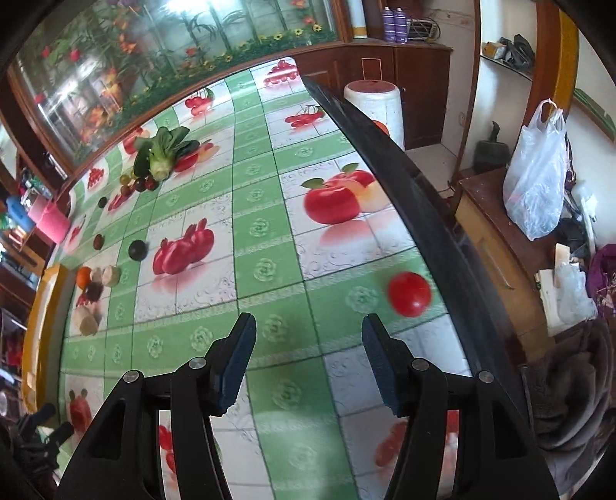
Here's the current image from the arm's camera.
(1) Camera distance of point [472, 411]?
Solution: ~0.05 metres
(2) Tell me how far into the scene point [470, 122] sits, measured from the camera.
Solution: ~0.77 metres
(3) Where along the depth axis is point [350, 229], counting from the camera?
Solution: ~0.20 metres
(4) What's the z-distance of point [339, 312] from the camera?
Solution: ~0.17 metres
(5) Is point [458, 332] or is point [286, 219] the farther one from the camera?
Solution: point [286, 219]
(6) Point [225, 215] is how far from the camera?
Solution: ~0.25 metres
(7) How far is point [458, 332] located from point [472, 411]?
Solution: ~0.10 metres
(8) What's the length of the vector from point [339, 312] to point [286, 219]?
Solution: ~0.10 metres
